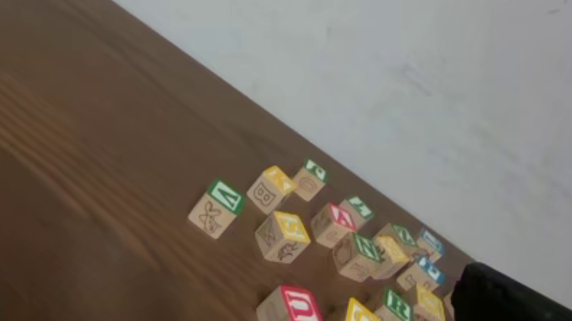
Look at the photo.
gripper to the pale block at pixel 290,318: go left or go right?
Hmm, right.
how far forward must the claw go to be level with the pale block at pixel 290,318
15.0 cm along the approach axis.
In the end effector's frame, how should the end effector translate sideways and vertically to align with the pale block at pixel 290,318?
Move 4.6 cm to the right and 17.8 cm down.
